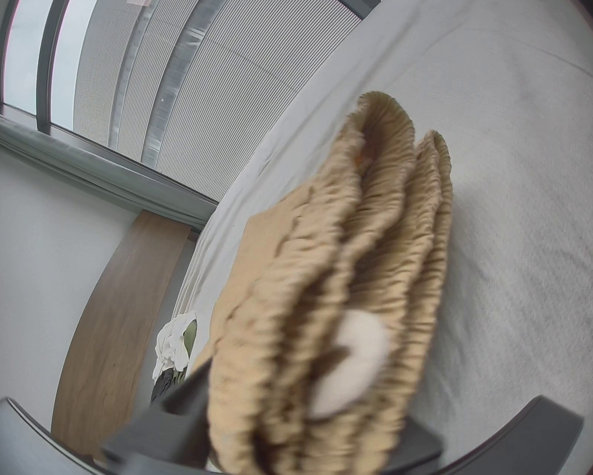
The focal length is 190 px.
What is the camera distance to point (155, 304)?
85.8cm

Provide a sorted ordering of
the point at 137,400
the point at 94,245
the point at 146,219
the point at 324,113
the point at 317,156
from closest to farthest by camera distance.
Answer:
the point at 317,156, the point at 324,113, the point at 137,400, the point at 94,245, the point at 146,219

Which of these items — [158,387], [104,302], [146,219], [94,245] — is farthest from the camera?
[146,219]

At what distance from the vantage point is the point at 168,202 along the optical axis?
1.078 metres

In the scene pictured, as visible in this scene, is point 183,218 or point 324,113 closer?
point 324,113

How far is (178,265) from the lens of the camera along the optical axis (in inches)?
43.08

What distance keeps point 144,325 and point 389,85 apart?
1.235 metres

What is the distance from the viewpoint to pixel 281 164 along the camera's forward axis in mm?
367

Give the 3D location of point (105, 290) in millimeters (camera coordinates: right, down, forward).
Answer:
(-1021, 274, 709)

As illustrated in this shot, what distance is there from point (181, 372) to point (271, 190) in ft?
1.545

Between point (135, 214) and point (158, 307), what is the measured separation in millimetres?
736

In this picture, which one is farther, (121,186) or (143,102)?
(121,186)

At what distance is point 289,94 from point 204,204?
825mm

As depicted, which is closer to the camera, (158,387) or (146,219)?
(158,387)

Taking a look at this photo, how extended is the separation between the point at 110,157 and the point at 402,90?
1560mm

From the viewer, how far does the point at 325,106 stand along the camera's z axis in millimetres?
315

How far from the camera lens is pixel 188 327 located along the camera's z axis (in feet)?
1.318

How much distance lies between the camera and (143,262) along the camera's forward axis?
934 millimetres

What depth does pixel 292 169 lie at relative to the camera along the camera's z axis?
30.0 cm

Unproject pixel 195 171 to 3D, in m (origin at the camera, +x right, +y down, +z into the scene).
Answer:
(-0.624, -0.423, 1.081)

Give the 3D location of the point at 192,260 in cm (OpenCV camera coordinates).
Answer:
(-62.1, 13.3, 104.8)

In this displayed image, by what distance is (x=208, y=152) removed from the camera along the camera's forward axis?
0.997m

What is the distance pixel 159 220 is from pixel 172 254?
0.288 meters
